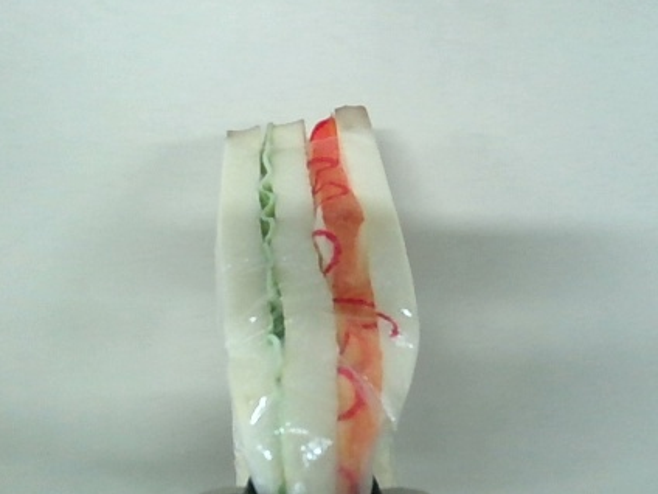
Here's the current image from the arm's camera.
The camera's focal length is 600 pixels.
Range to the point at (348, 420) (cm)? It's about 13.5 centimeters away.
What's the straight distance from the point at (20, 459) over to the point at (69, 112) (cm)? Roughly 14.7 centimeters.
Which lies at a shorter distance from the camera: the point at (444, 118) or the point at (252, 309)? The point at (252, 309) is closer to the camera.
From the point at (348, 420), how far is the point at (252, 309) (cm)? My estimate is 3.7 centimeters.
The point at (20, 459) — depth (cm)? Looks like 26.0 centimeters.
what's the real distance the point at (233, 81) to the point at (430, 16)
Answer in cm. Estimated: 7.9 centimeters.
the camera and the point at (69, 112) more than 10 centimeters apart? yes
